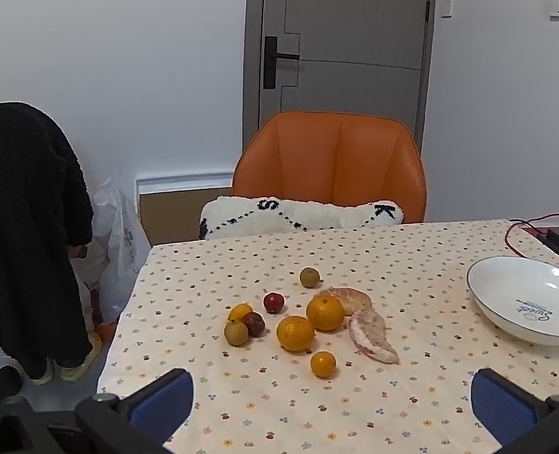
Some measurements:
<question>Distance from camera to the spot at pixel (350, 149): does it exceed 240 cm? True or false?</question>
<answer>False.</answer>
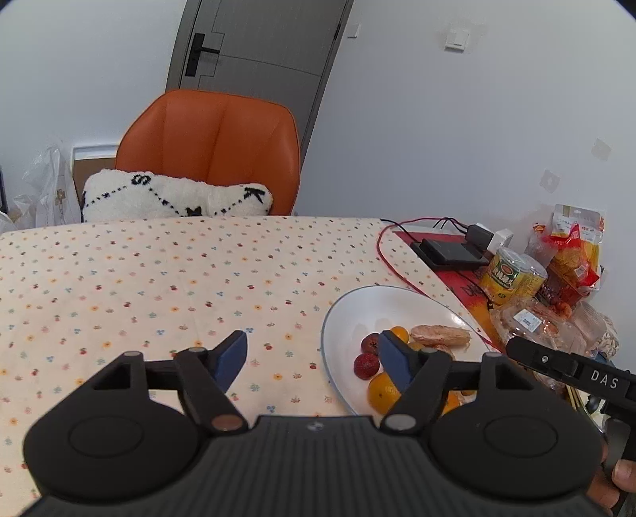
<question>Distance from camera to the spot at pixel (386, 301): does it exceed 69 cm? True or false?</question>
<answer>False.</answer>
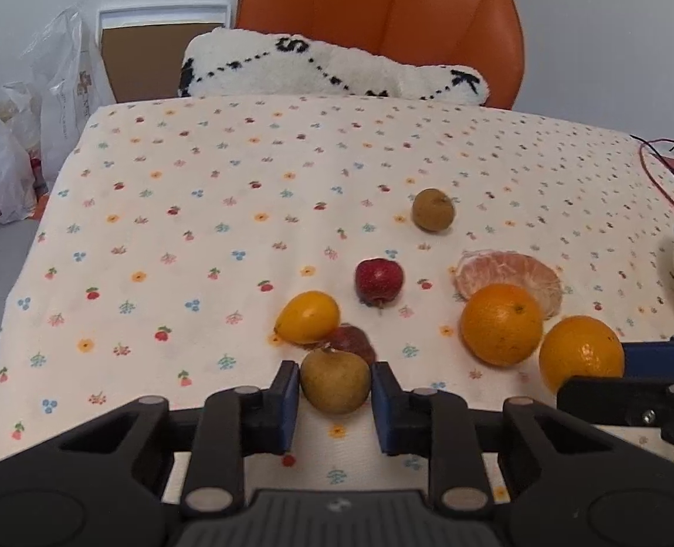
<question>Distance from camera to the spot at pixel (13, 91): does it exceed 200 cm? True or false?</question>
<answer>False.</answer>
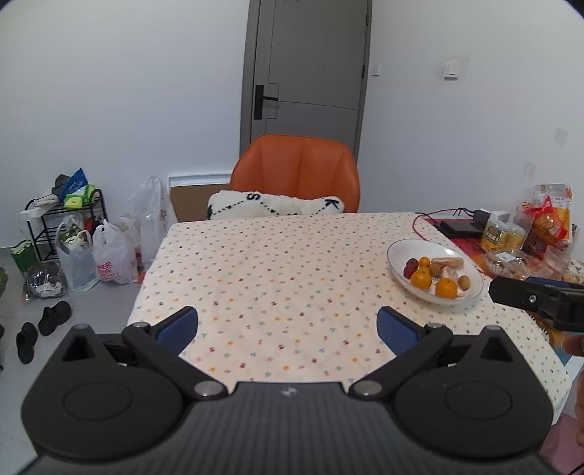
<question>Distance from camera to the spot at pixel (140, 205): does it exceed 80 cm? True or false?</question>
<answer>True.</answer>
